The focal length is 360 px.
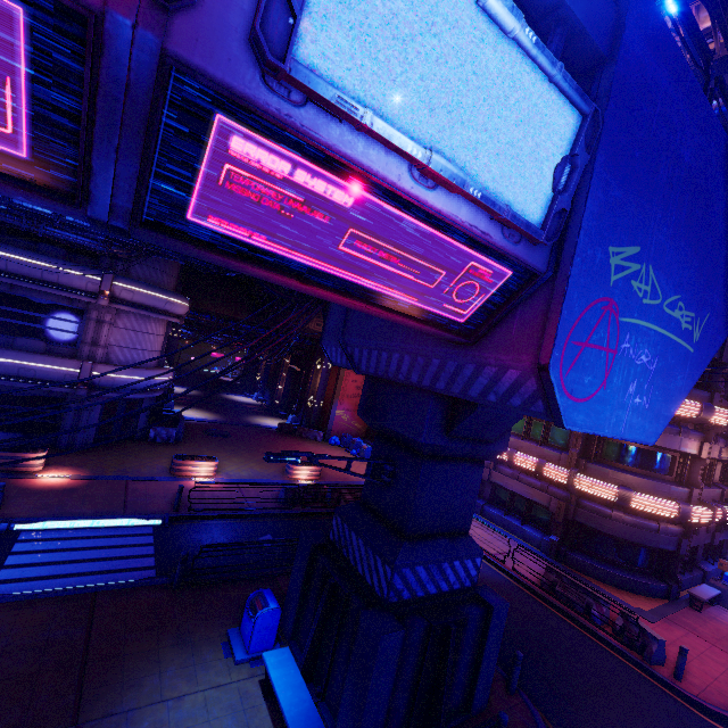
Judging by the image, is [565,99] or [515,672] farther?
[515,672]

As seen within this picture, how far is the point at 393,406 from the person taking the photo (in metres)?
8.75

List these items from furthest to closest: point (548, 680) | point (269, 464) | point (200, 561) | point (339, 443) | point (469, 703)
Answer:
point (339, 443) → point (269, 464) → point (200, 561) → point (548, 680) → point (469, 703)

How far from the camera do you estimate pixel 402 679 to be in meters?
7.52

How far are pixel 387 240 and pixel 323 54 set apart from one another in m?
1.75

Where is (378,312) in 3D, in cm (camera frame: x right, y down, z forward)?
(19, -70, 490)

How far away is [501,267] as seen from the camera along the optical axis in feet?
15.8

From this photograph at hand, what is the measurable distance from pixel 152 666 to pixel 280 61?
11295 millimetres

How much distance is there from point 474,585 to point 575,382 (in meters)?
6.73

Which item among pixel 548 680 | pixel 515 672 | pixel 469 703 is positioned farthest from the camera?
pixel 548 680

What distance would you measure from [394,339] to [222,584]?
965 centimetres

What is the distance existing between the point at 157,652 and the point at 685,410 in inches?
849

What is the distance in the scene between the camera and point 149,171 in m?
2.99

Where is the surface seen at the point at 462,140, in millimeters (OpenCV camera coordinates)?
(955, -2168, 3531)

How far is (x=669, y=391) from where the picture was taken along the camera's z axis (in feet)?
22.7

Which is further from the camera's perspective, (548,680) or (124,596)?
(548,680)

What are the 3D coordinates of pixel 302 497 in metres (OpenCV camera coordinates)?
(-3.08, 6.65, 18.11)

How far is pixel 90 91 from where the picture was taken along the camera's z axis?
8.42ft

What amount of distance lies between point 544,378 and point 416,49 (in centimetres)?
392

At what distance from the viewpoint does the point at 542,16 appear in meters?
4.51

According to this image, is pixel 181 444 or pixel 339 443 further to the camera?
pixel 339 443

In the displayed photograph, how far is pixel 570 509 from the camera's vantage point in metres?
18.8

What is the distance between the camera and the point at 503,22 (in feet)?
10.9
